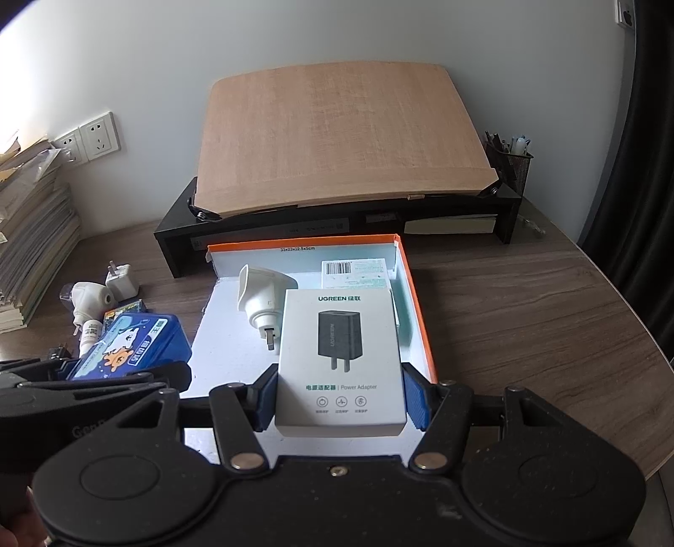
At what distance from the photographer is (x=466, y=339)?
0.291 meters

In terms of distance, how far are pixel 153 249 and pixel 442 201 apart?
445 mm

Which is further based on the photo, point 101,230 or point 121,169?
point 101,230

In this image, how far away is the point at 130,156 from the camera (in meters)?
0.453

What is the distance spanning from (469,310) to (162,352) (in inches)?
11.42

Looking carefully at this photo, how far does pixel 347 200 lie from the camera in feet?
1.108

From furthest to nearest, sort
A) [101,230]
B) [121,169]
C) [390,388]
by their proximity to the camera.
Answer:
1. [101,230]
2. [121,169]
3. [390,388]

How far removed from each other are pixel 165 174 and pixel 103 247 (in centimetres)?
19.1

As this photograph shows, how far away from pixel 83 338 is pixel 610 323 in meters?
0.633

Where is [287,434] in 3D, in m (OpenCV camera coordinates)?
(-0.021, 0.055, 0.116)

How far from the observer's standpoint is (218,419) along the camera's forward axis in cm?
7.1

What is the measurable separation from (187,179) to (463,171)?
466mm

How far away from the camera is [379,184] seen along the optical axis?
33.7 centimetres

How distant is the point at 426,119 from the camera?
37.7 cm

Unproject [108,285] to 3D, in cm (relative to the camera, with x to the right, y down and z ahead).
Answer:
(-30.9, -1.3, 33.9)

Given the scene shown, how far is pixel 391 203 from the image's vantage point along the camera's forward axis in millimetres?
349

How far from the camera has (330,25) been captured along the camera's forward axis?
35.7 centimetres

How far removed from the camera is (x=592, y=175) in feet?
1.817

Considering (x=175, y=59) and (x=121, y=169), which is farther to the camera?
(x=121, y=169)

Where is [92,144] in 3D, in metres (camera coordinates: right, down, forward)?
(-0.473, -0.290, 0.411)

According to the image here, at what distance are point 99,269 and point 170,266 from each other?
201 millimetres

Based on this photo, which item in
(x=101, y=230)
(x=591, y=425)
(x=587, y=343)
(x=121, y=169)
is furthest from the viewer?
(x=101, y=230)
